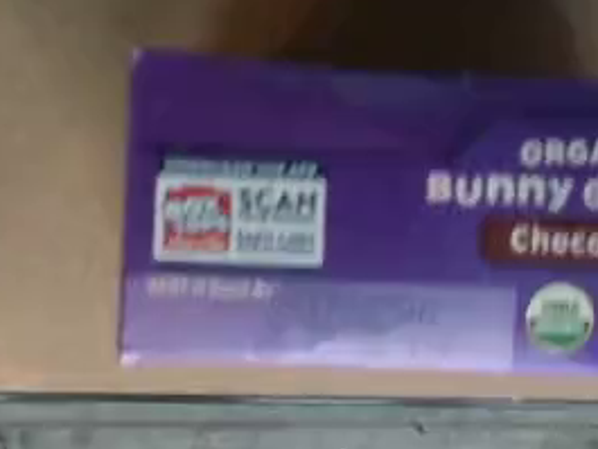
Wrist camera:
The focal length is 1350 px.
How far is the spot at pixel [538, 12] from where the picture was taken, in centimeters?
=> Roughly 41.1cm.
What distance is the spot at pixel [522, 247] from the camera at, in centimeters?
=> Roughly 19.8cm.
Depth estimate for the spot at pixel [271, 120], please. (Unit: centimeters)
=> Roughly 19.8cm.
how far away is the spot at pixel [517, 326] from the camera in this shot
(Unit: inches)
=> Roughly 7.8in.
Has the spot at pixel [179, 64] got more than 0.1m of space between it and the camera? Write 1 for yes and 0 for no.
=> 1
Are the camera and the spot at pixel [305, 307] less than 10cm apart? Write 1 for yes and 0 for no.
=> 0
